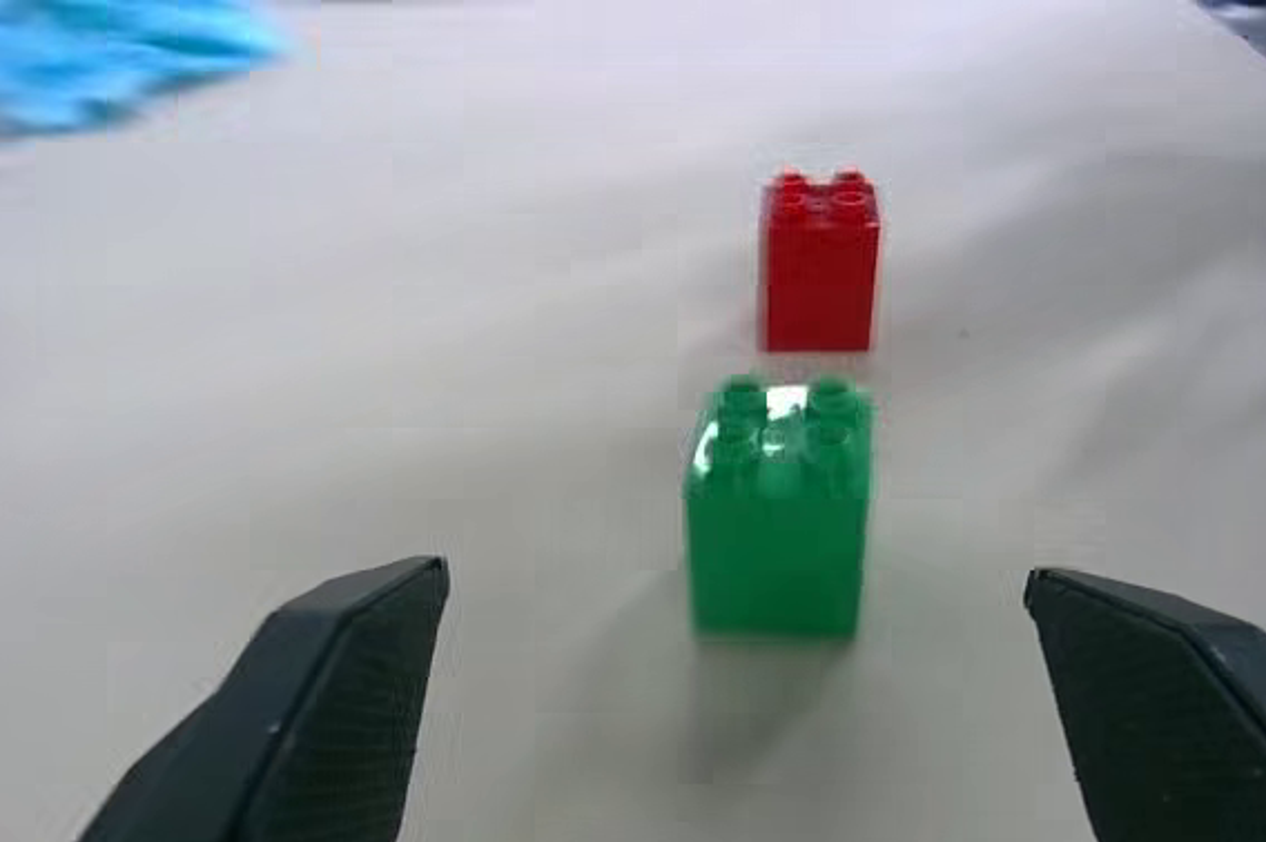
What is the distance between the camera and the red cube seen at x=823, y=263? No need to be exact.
In this image, the depth of the red cube seen at x=823, y=263 is roughly 10 in.
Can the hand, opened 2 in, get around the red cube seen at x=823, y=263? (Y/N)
Y
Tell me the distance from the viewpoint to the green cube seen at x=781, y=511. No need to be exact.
From the lens, the green cube seen at x=781, y=511 is about 6 in away.
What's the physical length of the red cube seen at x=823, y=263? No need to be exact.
End to end, the red cube seen at x=823, y=263 spans about 2 in.
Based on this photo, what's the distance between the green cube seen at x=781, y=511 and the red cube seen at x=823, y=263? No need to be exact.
The 3D distance between the green cube seen at x=781, y=511 and the red cube seen at x=823, y=263 comes to 5 in.
